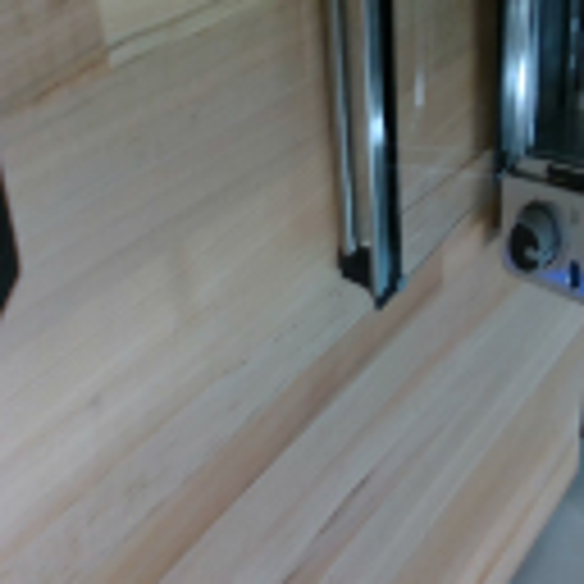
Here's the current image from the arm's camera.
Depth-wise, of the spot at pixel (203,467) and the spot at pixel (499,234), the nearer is the spot at pixel (203,467).
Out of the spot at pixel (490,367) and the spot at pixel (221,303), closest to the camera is the spot at pixel (221,303).
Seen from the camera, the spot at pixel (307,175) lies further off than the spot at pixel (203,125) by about 5.7 centimeters.
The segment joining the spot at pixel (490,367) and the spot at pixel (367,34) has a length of 33.0 centimeters.
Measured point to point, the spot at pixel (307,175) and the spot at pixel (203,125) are 8.3 centimeters apart.
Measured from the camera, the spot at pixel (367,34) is 33.6 centimeters away.
